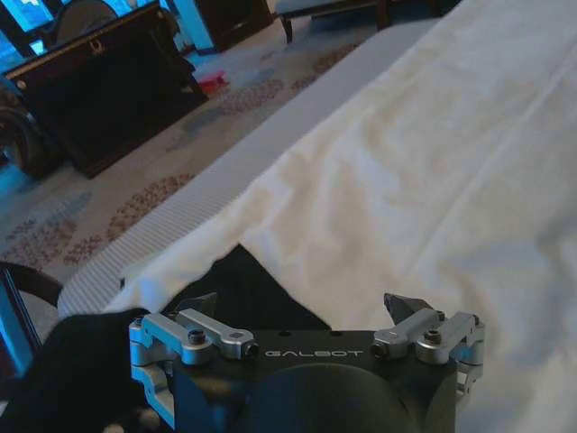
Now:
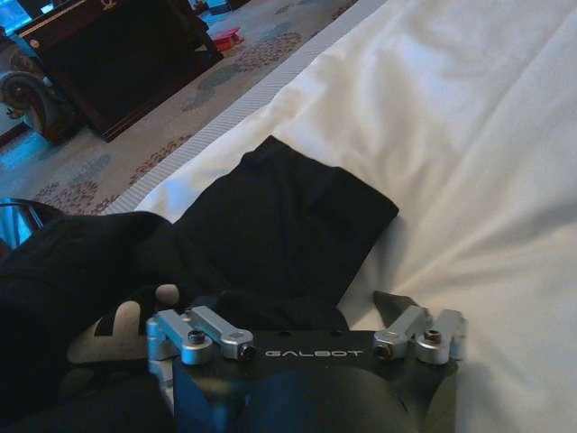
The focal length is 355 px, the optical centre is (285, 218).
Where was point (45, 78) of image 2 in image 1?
[29, 115]
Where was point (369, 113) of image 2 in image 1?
[325, 229]
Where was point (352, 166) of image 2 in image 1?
[306, 290]
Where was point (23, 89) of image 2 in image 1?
[6, 125]
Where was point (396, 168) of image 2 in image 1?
[342, 299]
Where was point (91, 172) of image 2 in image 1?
[70, 210]
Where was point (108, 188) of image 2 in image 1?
[88, 227]
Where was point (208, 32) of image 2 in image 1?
[194, 74]
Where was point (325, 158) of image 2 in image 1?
[284, 275]
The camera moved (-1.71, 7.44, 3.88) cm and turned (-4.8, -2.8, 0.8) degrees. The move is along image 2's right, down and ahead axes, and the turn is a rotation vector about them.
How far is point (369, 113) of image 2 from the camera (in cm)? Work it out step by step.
Match in image 1: (325, 229)
Lens distortion: small
Without the rotation = (325, 229) rotated by (4.8, 2.8, -0.8) degrees = (343, 199)
Parallax in y = 199 - 113 = 86 px
Pixels from centre = 199 - 218 = -19 px
Depth = (focal length * move down - pixels from centre * move ahead) / parallax = (355 * 7.44 - (-19) * 3.88) / 86 = (2641.2 - (-73.72)) / 86 = 2714.92 / 86 = 31.6 cm
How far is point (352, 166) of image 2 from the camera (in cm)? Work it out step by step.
Match in image 1: (306, 290)
Lens distortion: small
Without the rotation = (306, 290) rotated by (4.8, 2.8, -0.8) degrees = (324, 259)
Parallax in y = 259 - 166 = 93 px
Pixels from centre = 259 - 218 = 41 px
Depth = (focal length * move down - pixels from centre * move ahead) / parallax = (355 * 7.44 - 41 * 3.88) / 93 = (2641.2 - 159.08) / 93 = 2482.12 / 93 = 26.7 cm
